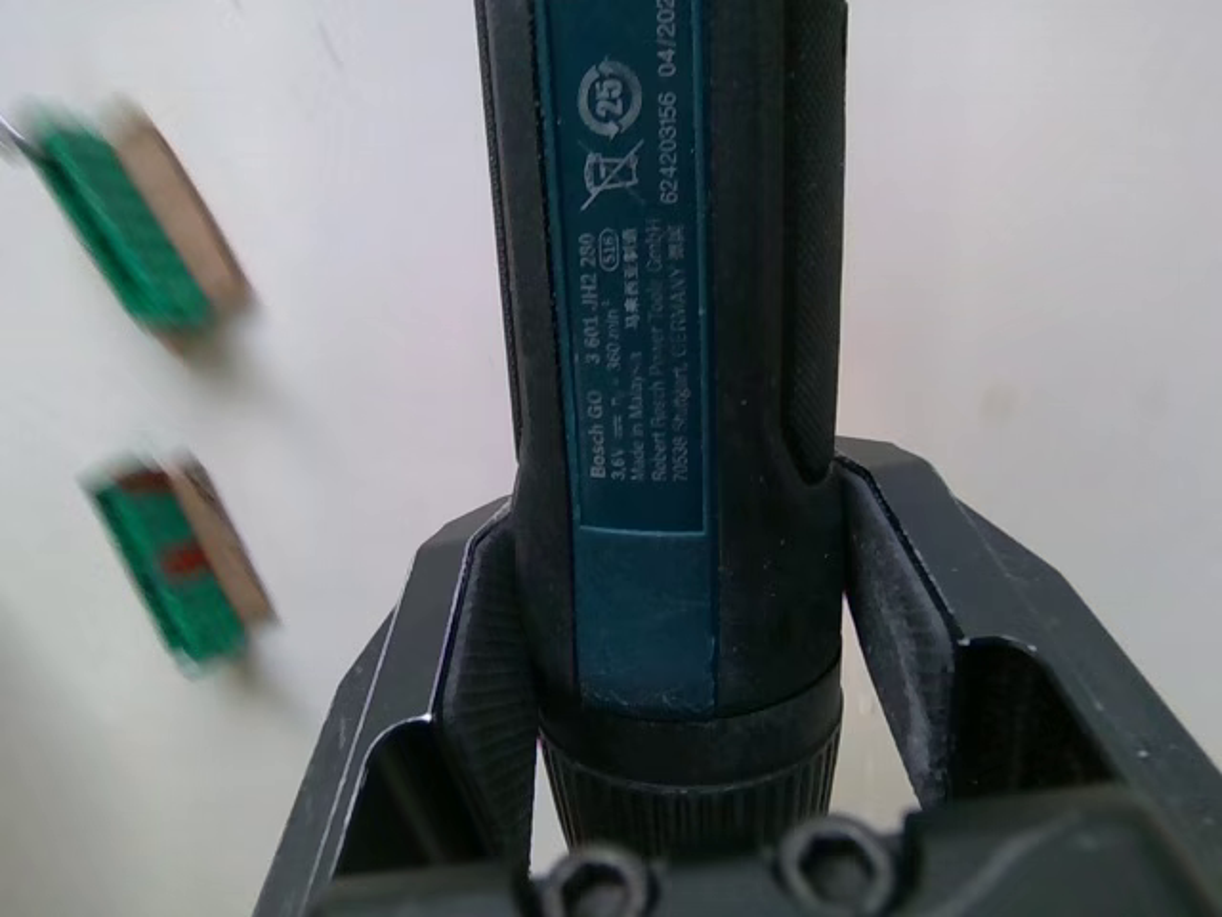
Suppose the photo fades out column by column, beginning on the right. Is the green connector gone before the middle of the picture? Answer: No.
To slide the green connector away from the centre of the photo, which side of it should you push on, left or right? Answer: Right.
